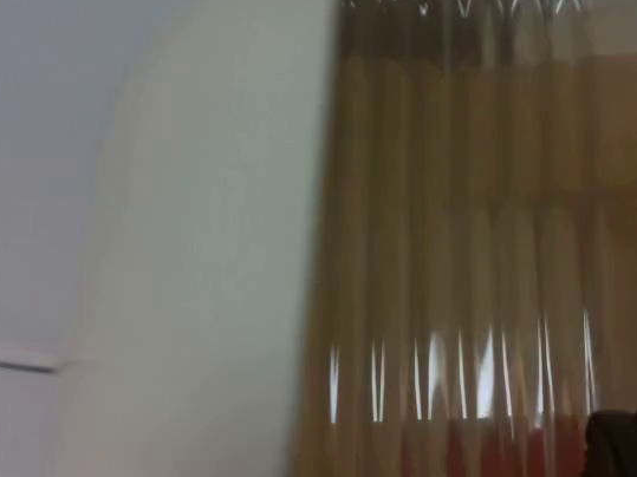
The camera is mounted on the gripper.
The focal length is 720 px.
Query: which one closer to camera, the point at <4, 41> or the point at <142, 44>?
Result: The point at <4, 41>
Query: Find the distance between the point at <44, 269> and the camera. (Unit: mm)
Result: Around 398 mm
Query: From the camera, how far is the point at <108, 27>? (Unit: mm)
Result: Around 414 mm
Query: How far away does the point at <34, 269> sit from the point where this was shot? (Unit: mm)
Result: Around 392 mm
Query: From the camera, how far is the point at <80, 83>? (Unit: mm)
Result: Around 402 mm
